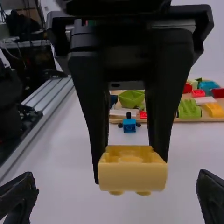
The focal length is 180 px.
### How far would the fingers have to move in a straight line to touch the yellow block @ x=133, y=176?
1.5 centimetres.

